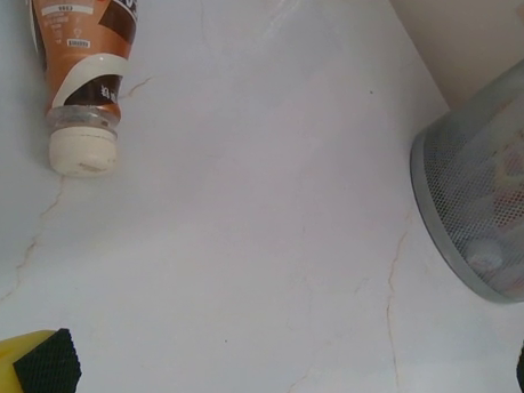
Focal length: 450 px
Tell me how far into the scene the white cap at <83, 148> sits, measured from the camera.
9.0 inches
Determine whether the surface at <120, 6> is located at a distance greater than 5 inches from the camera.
yes
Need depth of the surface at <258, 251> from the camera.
11.8 inches
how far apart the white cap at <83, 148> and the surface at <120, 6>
3.3 inches
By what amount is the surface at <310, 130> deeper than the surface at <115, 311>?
5.8 inches
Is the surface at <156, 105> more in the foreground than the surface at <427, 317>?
yes
